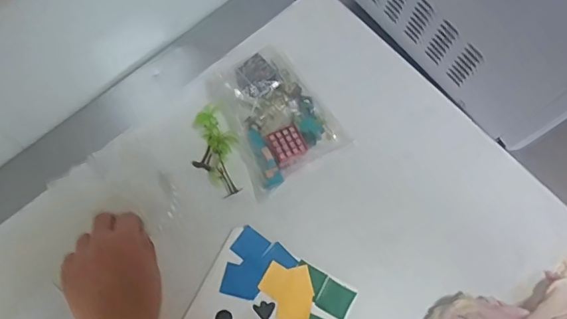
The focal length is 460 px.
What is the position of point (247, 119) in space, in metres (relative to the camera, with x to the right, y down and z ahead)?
(-0.046, -0.050, 0.586)

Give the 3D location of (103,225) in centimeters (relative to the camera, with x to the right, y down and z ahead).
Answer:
(-18.1, 6.7, 46.7)

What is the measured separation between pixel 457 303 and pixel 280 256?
0.20 meters

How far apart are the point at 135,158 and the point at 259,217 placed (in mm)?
164

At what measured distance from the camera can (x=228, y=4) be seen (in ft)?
2.32

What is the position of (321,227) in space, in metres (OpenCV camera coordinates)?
(0.045, 0.082, 0.559)

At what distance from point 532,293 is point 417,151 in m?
0.22

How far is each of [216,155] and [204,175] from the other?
29 millimetres

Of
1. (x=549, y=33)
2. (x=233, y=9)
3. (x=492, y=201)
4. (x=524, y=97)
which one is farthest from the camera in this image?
(x=233, y=9)

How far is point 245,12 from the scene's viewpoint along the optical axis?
2.312 feet

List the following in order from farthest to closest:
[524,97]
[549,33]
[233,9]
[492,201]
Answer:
[233,9]
[492,201]
[524,97]
[549,33]

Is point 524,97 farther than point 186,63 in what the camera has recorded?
No

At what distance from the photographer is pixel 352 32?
657mm

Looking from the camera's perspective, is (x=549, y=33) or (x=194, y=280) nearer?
(x=549, y=33)

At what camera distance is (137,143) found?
1.832 feet

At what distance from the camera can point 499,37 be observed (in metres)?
0.51

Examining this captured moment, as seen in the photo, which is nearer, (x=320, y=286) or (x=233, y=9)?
(x=320, y=286)

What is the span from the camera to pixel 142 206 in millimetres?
550

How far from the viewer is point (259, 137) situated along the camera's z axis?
23.02 inches

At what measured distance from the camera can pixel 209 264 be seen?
21.45 inches

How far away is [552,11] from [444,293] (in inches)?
12.68

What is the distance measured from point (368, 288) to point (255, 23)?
0.41 meters

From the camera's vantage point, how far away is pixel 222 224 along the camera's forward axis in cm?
56.4
